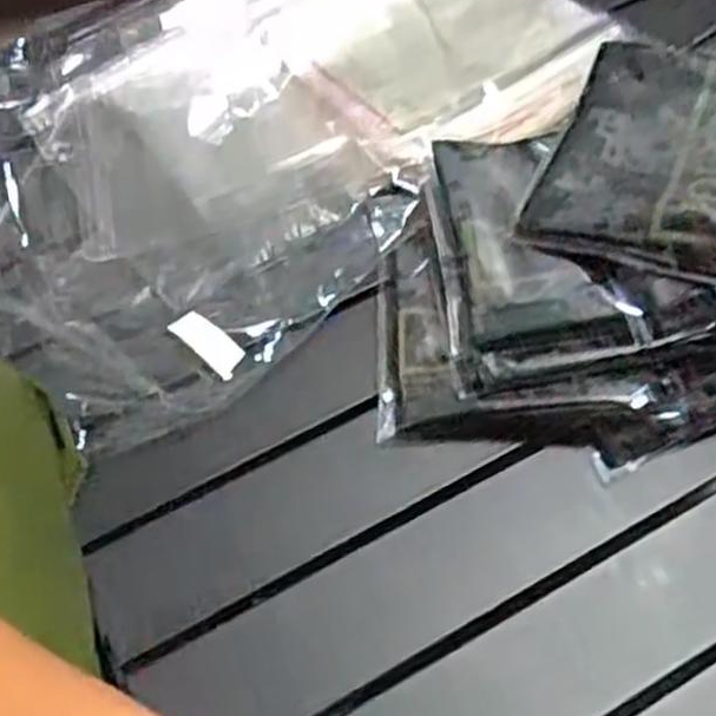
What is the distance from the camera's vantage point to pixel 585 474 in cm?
42.4

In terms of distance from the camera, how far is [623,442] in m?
0.425

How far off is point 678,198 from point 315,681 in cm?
26.7

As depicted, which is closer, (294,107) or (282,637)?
(282,637)

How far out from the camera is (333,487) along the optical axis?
1.396 ft

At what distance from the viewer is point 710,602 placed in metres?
0.400

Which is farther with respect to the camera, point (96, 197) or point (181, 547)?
point (96, 197)

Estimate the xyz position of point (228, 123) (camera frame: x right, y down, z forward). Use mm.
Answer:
(-75, -136, 497)

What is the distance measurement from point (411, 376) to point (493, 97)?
0.599ft

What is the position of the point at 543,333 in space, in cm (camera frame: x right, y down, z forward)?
(8.8, -1.2, 41.6)

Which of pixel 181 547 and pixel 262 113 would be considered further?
pixel 262 113

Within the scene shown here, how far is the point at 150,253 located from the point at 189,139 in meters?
0.071

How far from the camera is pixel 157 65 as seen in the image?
526 millimetres

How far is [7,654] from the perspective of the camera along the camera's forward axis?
9.09 inches

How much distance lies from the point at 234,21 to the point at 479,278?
0.244m

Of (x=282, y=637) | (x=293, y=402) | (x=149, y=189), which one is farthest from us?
(x=149, y=189)

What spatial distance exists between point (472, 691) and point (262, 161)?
298 mm

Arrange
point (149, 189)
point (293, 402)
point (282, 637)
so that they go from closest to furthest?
point (282, 637), point (293, 402), point (149, 189)

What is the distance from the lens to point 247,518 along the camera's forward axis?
42.2 centimetres

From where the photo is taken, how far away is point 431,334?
0.441 meters

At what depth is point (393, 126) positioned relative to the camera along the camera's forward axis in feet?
1.601

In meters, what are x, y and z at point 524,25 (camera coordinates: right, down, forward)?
(0.102, -0.204, 0.524)

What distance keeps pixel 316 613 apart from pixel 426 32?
1.146 ft
